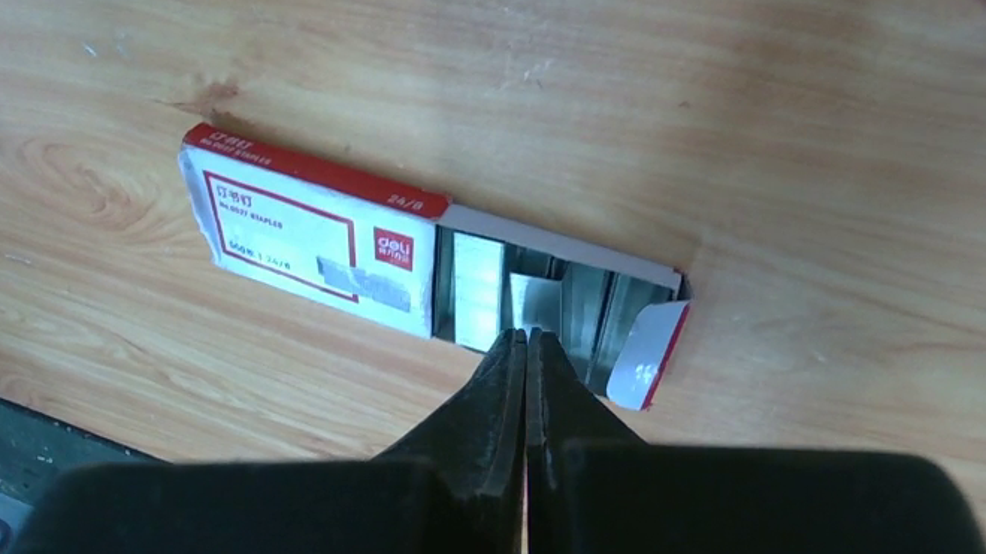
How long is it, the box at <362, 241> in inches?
4.9 in.
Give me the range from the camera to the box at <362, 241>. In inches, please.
5.9 in.
